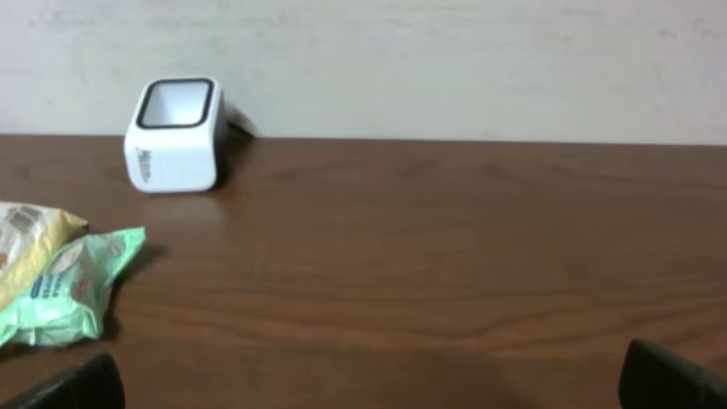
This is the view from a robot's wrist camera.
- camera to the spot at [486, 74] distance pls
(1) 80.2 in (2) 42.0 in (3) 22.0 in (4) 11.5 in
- 3
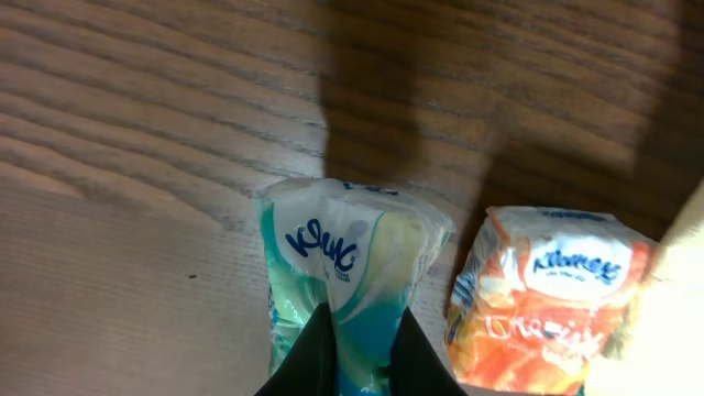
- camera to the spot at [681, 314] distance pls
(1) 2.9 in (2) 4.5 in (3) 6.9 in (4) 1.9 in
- 2
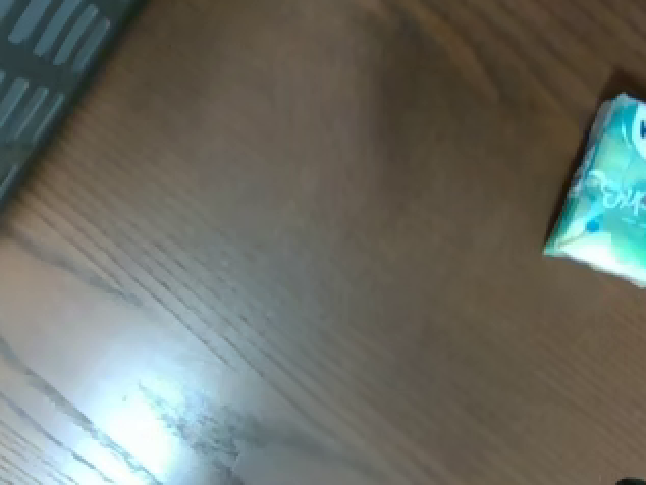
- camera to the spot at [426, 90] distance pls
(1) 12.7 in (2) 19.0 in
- 1
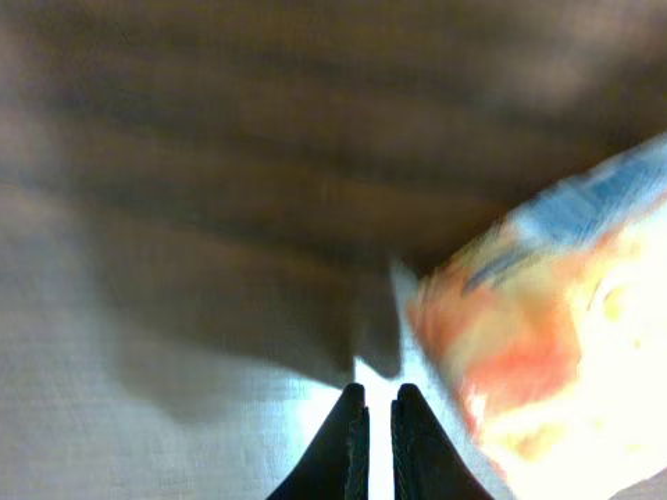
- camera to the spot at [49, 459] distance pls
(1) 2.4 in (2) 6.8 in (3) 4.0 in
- 3
